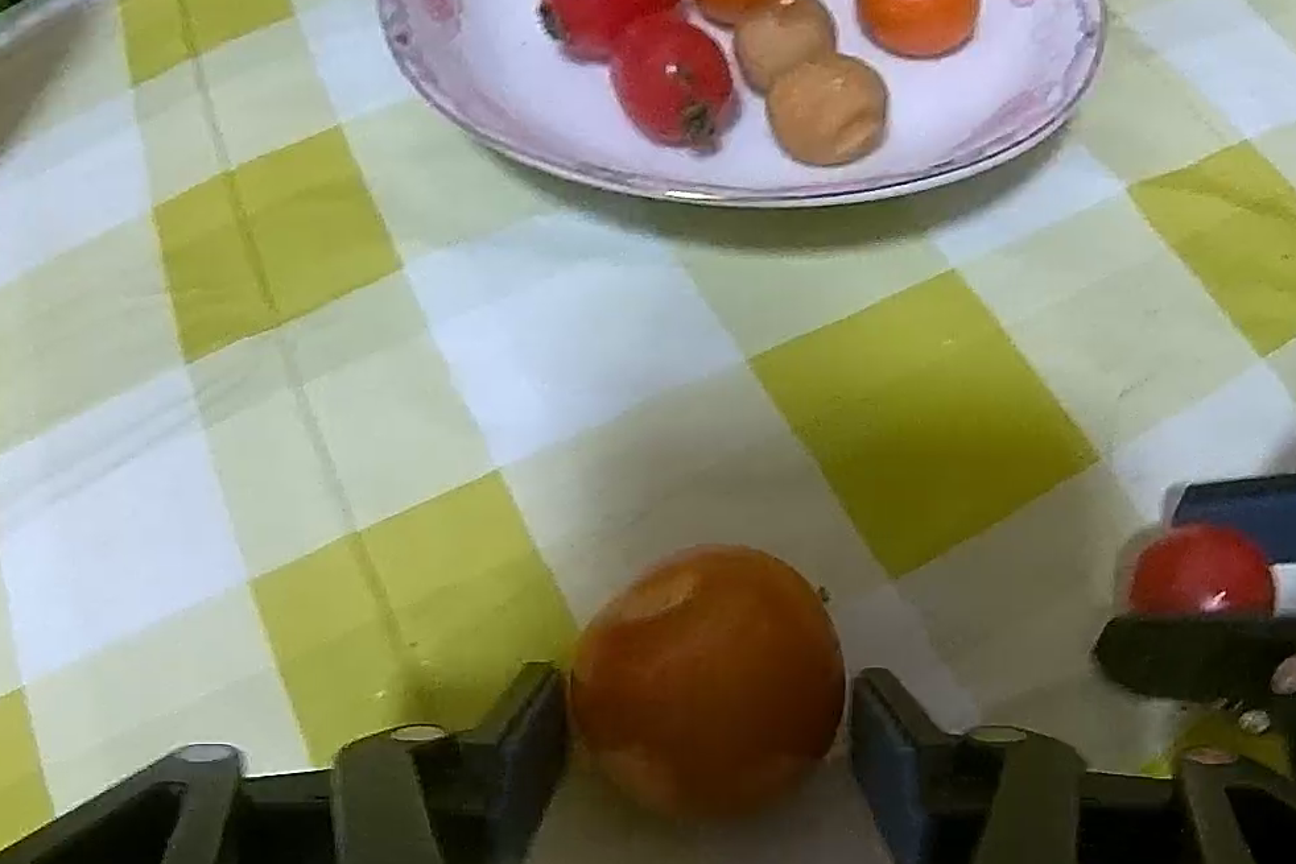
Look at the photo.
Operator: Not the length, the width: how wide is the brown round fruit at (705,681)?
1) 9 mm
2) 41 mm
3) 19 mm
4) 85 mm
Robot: 2
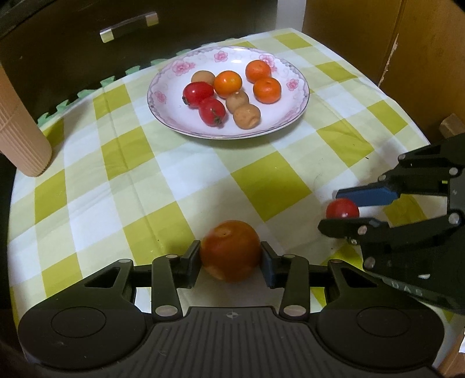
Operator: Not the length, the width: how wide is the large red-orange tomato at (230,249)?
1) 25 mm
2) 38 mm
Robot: 2
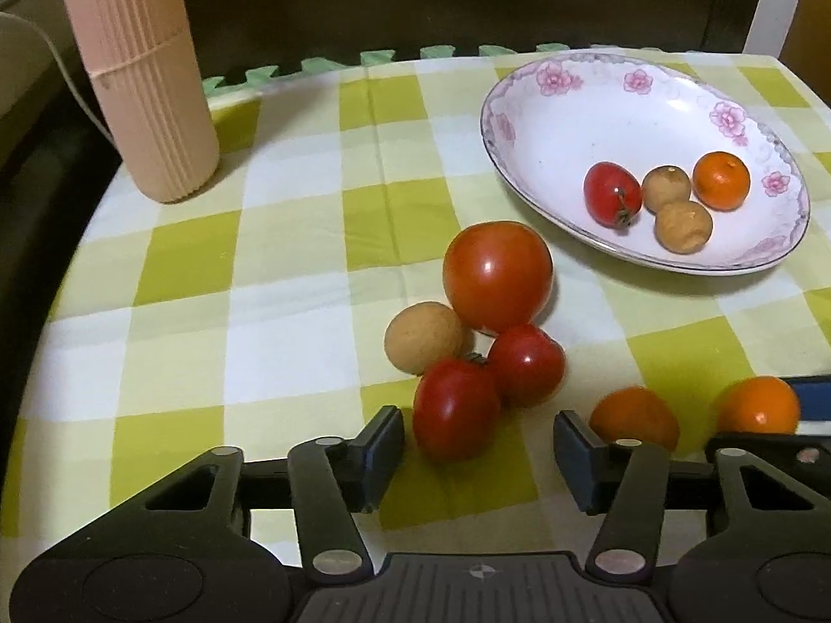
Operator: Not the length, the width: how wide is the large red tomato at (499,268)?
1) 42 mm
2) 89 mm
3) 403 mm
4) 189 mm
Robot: 1
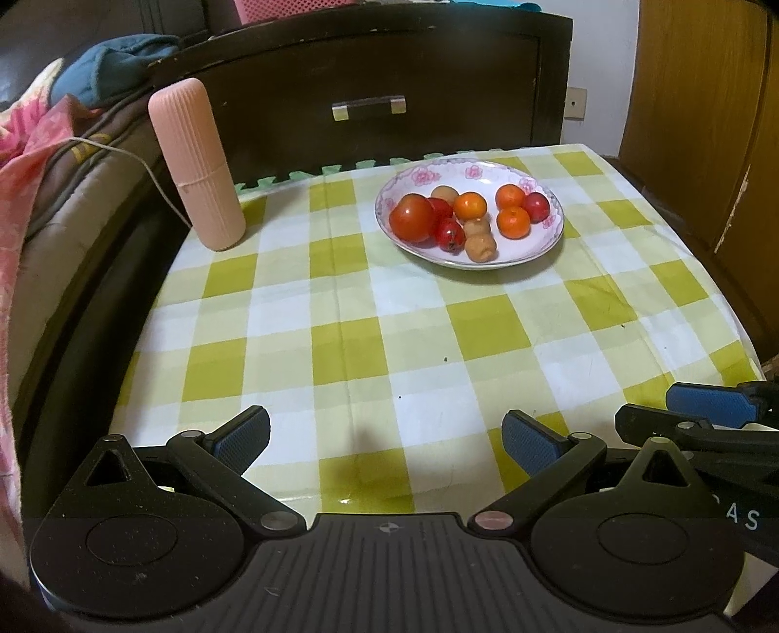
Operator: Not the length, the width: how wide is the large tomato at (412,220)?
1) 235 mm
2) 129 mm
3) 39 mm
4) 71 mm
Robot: 3
